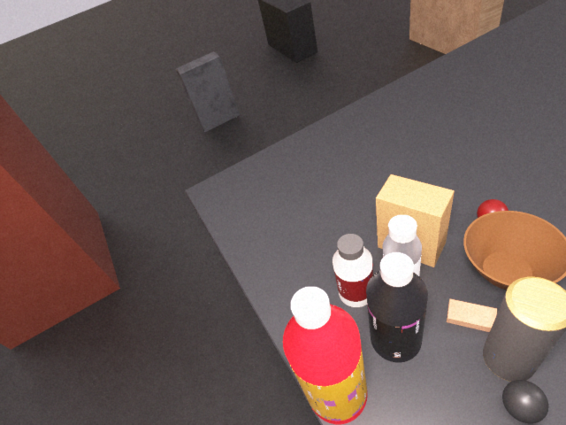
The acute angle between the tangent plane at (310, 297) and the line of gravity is 90°.
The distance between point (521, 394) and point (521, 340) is 6.8 centimetres.
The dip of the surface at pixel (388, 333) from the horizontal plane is 90°.
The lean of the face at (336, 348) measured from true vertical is 27°.
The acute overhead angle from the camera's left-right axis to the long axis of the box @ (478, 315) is 21°.
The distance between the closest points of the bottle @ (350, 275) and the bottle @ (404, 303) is 2.6 centimetres.
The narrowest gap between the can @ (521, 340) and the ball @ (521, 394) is 0.4 centimetres.
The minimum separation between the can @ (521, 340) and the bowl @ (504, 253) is 3.6 centimetres.
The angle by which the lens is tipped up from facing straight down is 44°.
